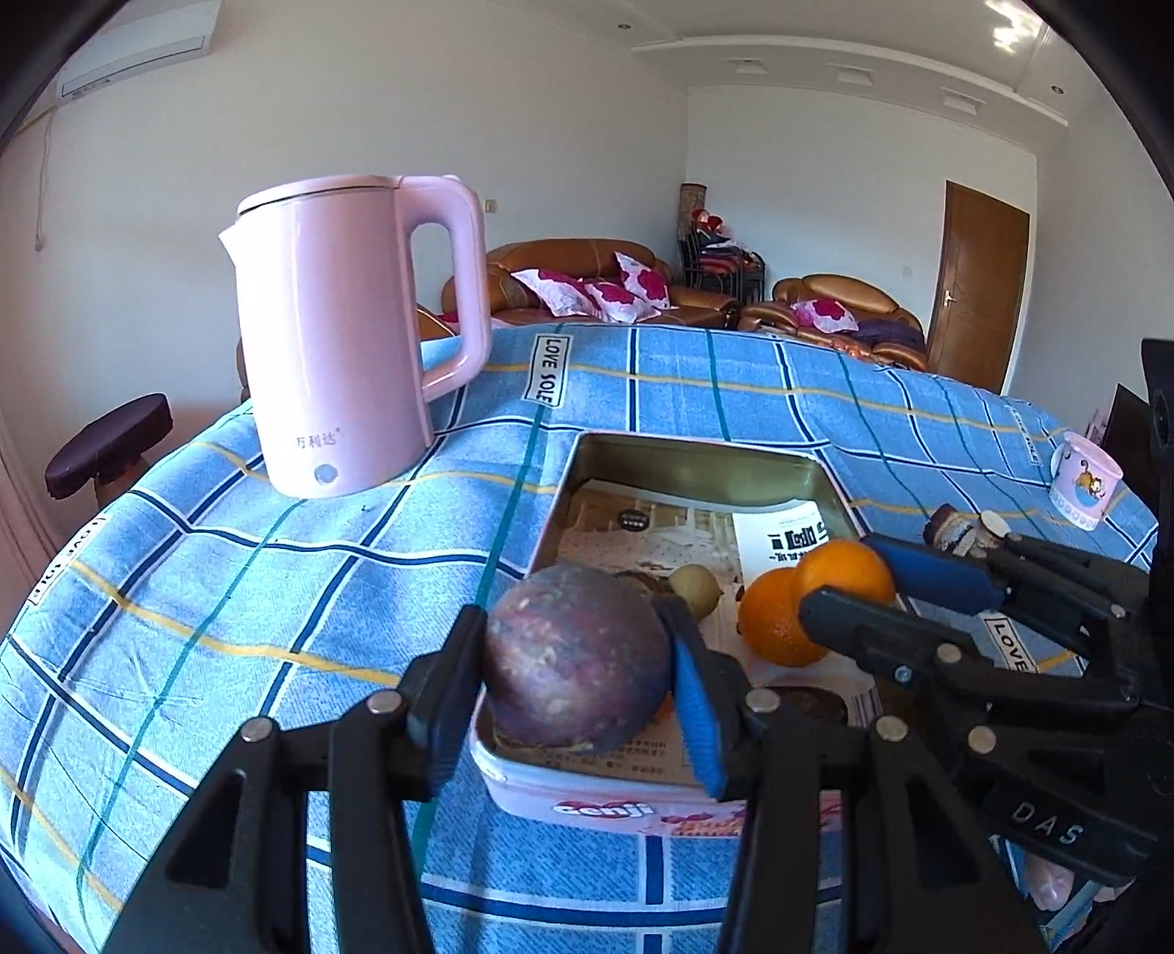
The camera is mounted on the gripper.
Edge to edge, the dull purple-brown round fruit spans 4cm.
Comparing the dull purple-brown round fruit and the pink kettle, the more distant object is the pink kettle.
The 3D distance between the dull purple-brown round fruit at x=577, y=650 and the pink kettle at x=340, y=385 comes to 25cm.
